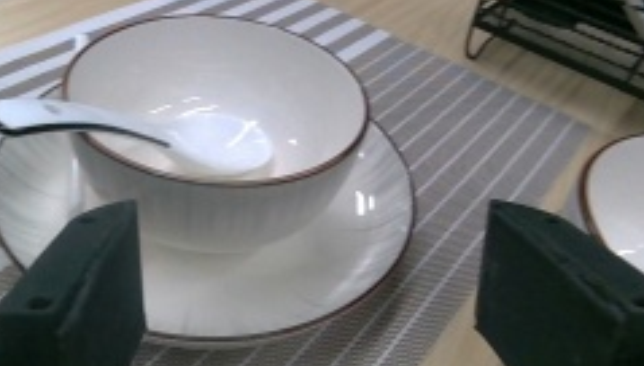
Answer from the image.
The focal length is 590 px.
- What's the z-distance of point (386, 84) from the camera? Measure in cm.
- 39.2 centimeters
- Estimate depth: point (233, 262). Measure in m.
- 0.244 meters
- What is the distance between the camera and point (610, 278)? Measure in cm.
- 7.8 centimeters
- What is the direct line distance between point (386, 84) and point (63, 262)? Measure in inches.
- 13.2 inches
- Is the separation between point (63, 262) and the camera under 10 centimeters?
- yes
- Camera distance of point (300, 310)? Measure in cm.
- 22.7 centimeters
